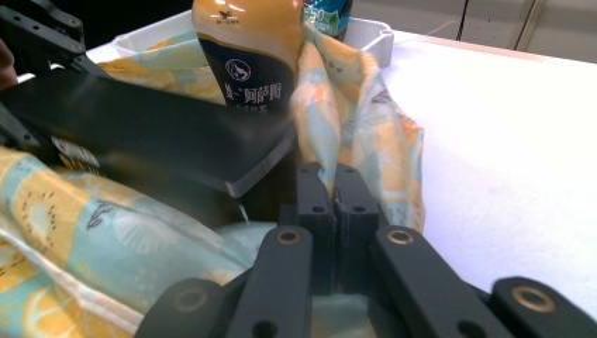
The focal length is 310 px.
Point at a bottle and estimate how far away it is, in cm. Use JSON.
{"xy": [249, 30], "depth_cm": 14.4}
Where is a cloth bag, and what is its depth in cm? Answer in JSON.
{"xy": [100, 247], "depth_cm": 9.1}
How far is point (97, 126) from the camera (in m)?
0.14
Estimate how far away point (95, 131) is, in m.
0.14
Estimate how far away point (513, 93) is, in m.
0.29
